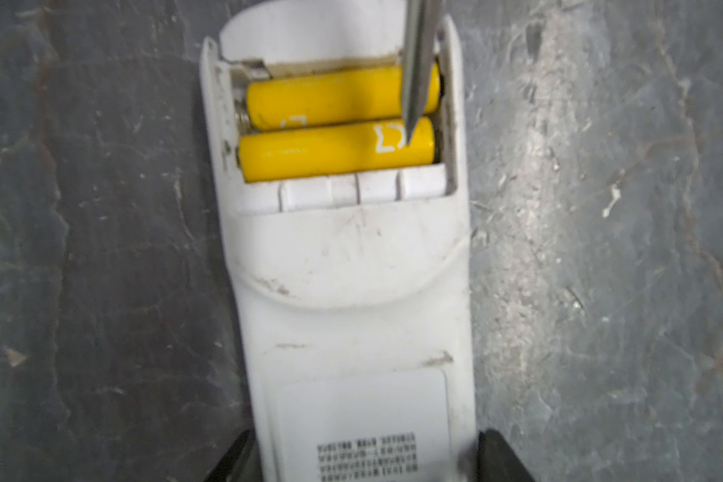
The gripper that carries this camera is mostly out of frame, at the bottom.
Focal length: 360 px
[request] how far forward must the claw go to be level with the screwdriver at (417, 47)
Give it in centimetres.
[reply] Roughly 0.6 cm
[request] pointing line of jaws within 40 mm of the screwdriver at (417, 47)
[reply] No
